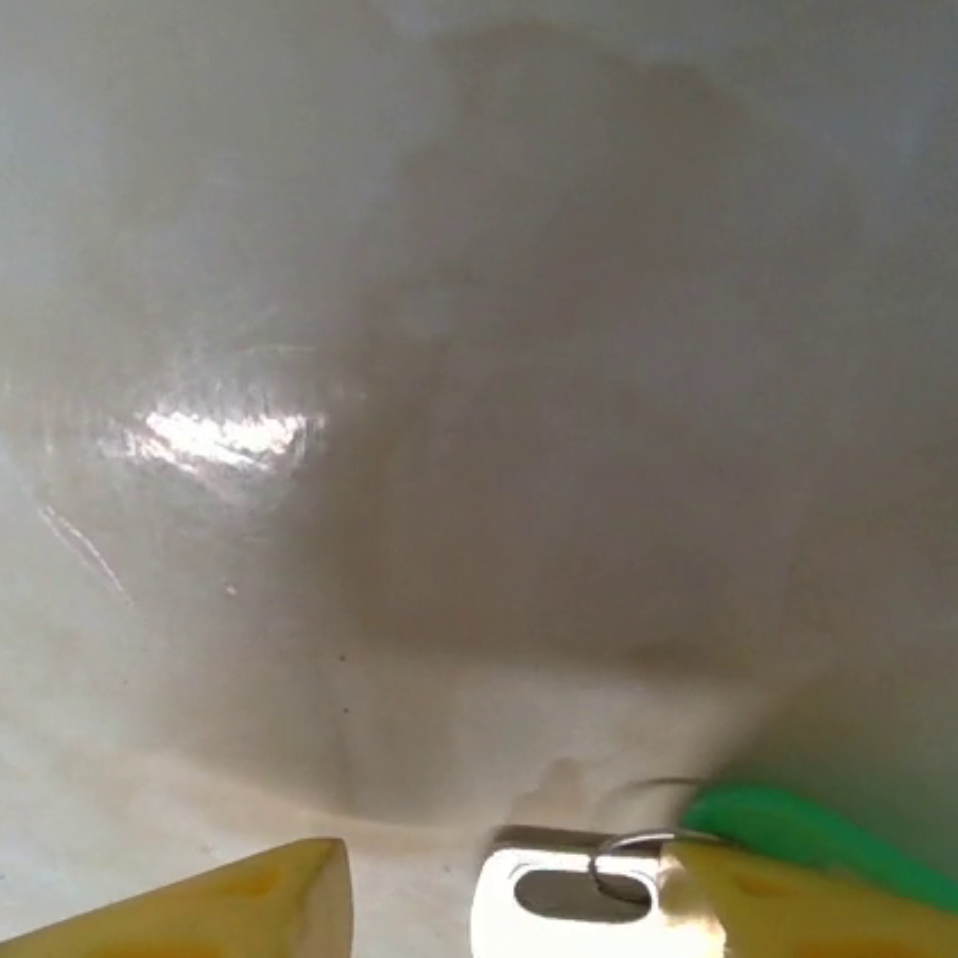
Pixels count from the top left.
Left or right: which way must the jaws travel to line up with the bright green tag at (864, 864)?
right
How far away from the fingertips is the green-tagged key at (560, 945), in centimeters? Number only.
1.3
